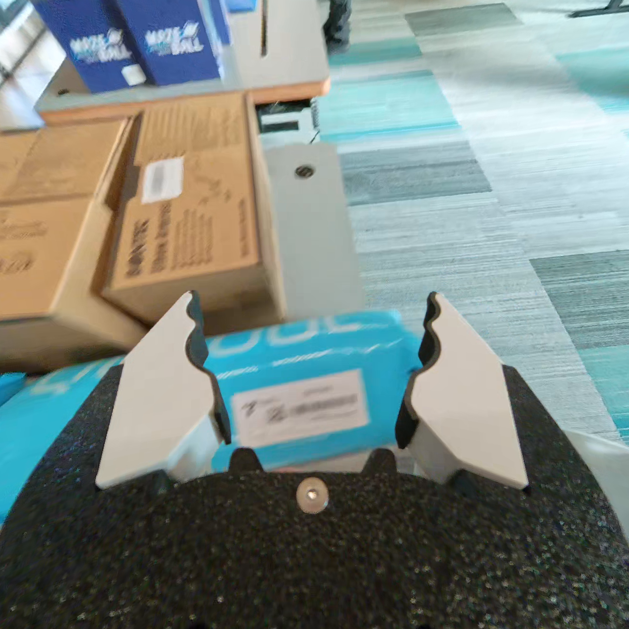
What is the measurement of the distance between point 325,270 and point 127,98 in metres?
0.741

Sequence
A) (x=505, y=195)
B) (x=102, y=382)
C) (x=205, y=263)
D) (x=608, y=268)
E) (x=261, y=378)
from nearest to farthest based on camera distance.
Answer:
(x=102, y=382), (x=261, y=378), (x=205, y=263), (x=608, y=268), (x=505, y=195)

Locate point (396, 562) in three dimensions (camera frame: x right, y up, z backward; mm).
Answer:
(13, -40, -42)

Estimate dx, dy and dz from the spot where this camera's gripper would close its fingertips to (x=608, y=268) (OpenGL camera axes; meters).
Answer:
(1.371, 0.202, -1.078)

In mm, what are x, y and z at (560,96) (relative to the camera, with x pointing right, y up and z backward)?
(1666, 1480, -1789)

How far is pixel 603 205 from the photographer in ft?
4.531

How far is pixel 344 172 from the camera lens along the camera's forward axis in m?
1.599

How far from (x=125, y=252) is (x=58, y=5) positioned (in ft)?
2.410

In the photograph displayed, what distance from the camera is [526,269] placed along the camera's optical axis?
1.253 metres

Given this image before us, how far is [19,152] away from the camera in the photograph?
325 millimetres

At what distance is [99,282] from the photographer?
25.0 centimetres

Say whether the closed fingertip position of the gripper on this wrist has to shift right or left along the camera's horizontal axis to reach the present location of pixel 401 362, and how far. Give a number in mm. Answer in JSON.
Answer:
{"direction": "right", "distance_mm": 69}

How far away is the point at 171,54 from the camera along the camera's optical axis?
623mm

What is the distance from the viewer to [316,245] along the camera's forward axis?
15.70 inches

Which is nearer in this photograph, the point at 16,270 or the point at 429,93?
the point at 16,270

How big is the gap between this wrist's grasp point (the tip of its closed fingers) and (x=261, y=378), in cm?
9.3

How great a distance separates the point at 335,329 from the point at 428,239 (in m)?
1.328

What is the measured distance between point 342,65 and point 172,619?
2.928 meters

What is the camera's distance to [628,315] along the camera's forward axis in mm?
1129

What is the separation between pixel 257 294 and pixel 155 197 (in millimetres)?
146

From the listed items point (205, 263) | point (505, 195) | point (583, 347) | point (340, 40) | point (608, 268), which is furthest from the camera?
point (340, 40)

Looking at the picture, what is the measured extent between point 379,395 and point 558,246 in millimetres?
1628

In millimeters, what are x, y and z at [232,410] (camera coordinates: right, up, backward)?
(-63, -73, -202)

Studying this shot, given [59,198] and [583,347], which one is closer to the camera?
[59,198]

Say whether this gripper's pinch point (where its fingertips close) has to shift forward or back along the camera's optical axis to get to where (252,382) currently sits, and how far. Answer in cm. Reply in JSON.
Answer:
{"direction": "forward", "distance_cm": 5.3}

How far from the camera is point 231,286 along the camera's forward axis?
25.5cm
